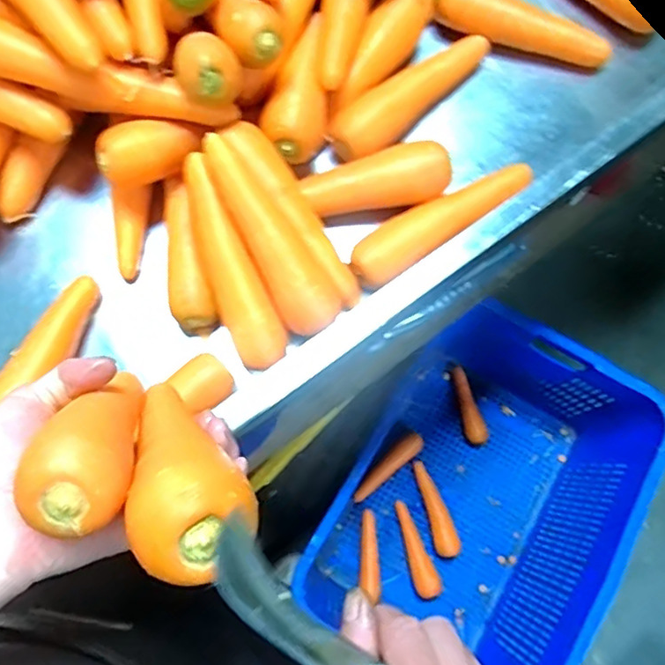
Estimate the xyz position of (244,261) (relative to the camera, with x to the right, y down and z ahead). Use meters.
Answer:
(-0.068, -0.055, 0.456)

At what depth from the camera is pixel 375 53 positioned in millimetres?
535

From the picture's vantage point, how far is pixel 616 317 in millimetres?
1378

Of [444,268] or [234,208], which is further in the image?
[444,268]

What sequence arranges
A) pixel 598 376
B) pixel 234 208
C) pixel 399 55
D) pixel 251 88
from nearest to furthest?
pixel 234 208
pixel 251 88
pixel 399 55
pixel 598 376

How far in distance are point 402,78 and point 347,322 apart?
0.231 m

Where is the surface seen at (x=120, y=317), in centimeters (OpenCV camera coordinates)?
(-26.2, -1.9, 73.0)

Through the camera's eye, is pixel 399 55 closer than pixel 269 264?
No

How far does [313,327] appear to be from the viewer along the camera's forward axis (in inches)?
18.43

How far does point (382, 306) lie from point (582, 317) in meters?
1.048

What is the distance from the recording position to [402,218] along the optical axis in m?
0.503

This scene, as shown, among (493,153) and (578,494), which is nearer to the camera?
(493,153)

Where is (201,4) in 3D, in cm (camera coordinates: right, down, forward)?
(-9.8, -24.4, 44.0)

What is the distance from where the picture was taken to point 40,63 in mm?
442

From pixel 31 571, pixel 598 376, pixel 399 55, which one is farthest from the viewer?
pixel 598 376

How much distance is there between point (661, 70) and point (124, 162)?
1.687 ft

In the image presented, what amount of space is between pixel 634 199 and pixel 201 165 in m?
1.275

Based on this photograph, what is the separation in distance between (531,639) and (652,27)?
3.033ft

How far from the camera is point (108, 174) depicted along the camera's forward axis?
0.468 meters

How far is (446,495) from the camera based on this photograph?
4.022 feet

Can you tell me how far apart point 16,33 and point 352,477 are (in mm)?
753

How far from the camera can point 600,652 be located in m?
1.181

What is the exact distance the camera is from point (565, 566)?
1.060m
